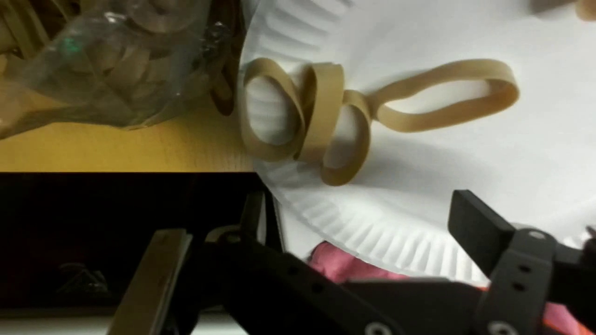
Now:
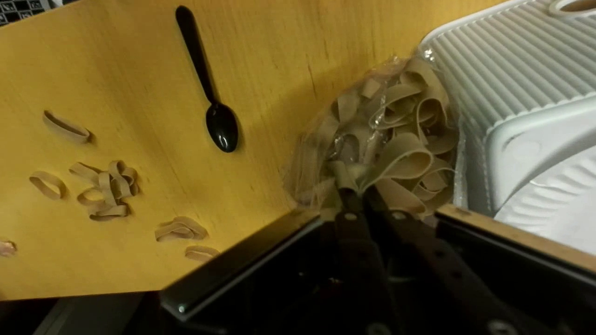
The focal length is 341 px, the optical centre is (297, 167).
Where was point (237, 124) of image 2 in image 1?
out of view
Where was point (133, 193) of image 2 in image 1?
out of view
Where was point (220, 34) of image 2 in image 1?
out of view
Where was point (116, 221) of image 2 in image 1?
out of view
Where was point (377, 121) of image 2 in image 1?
out of view
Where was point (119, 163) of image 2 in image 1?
out of view
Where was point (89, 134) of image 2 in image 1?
out of view
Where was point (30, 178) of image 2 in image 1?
out of view
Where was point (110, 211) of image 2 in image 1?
out of view
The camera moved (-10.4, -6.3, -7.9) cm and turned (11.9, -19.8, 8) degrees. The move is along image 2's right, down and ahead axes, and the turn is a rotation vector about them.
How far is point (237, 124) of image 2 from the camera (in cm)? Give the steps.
In image 1: out of view, so can't triangulate
Depth by eye ≈ 39.8 cm
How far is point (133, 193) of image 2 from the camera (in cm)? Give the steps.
In image 1: out of view, so can't triangulate
Depth by eye ≈ 48.0 cm
